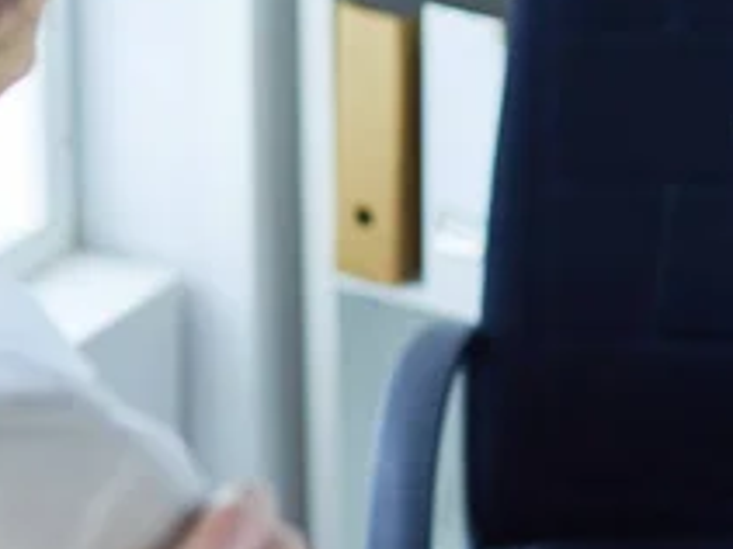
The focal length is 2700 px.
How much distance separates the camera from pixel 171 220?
3166mm

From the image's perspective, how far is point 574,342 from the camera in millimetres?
2366

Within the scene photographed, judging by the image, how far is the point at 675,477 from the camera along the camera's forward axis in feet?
7.95

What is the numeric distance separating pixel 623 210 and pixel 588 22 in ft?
0.56

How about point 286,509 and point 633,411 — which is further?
point 286,509

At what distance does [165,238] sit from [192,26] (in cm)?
27

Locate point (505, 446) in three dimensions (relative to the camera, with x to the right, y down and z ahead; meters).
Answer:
(0.12, 0.15, 2.39)

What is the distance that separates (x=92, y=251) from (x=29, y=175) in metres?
0.12

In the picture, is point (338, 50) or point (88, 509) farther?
point (338, 50)

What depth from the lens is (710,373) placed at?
2.38 metres

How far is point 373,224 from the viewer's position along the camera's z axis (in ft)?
9.96

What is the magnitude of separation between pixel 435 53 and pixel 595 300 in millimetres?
618

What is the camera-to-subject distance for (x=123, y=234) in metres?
3.21

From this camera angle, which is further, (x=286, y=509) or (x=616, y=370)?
(x=286, y=509)

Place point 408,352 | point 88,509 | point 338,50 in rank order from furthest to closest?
point 338,50
point 408,352
point 88,509

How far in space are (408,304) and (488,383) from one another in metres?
0.75

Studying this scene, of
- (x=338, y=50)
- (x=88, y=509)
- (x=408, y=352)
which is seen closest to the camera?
(x=88, y=509)

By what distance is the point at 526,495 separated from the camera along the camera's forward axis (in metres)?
2.41

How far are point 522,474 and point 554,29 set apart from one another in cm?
40

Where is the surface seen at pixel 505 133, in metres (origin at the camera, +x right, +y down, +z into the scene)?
(0.12, -0.12, 2.31)

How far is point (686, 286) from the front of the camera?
2.36 m

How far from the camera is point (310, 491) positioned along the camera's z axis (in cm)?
328

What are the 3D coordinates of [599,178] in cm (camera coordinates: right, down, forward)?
(20, -8, 232)
